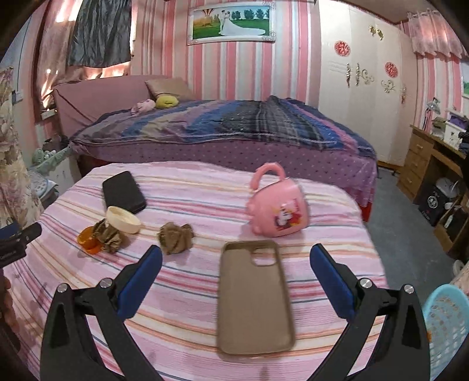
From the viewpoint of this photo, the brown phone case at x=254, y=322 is 148 mm away.
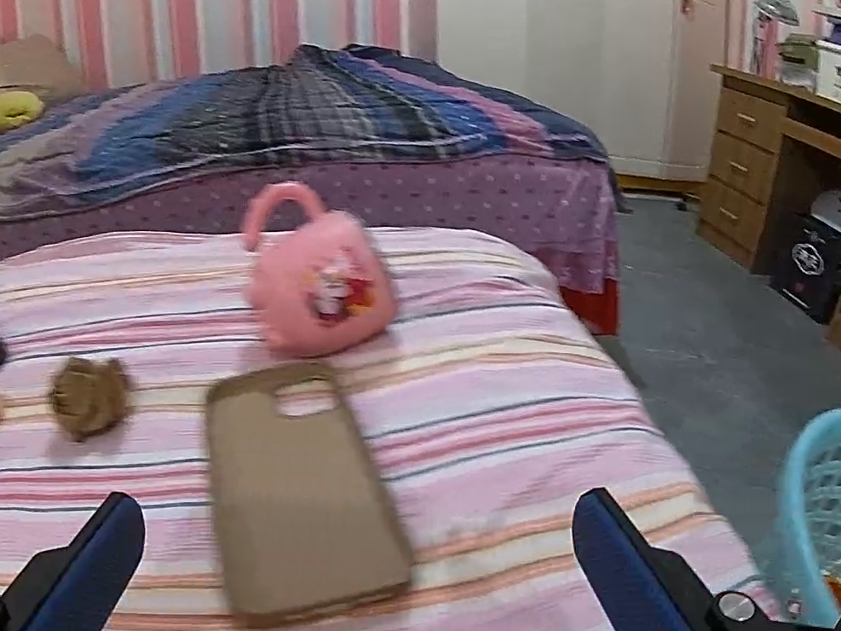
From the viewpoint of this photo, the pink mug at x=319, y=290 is 283 mm away.
